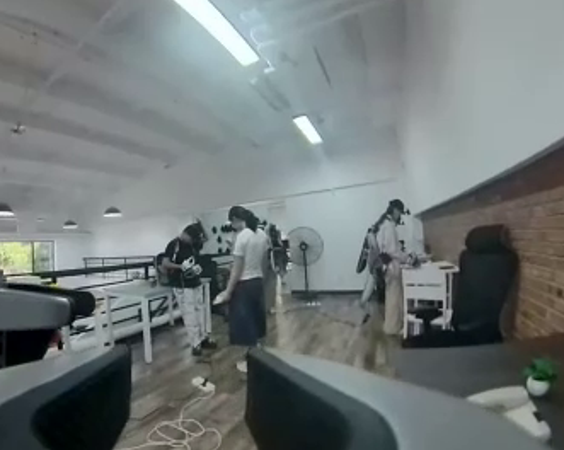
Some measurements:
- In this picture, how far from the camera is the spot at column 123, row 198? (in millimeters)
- 4387 millimeters
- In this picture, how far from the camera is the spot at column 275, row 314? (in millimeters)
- 3975 millimeters
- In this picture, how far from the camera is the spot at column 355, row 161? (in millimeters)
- 5030 millimeters
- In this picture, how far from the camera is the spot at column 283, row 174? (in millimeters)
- 5257 millimeters
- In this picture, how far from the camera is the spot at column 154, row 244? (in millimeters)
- 4288 millimeters
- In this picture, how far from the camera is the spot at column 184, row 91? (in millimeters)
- 3072 millimeters
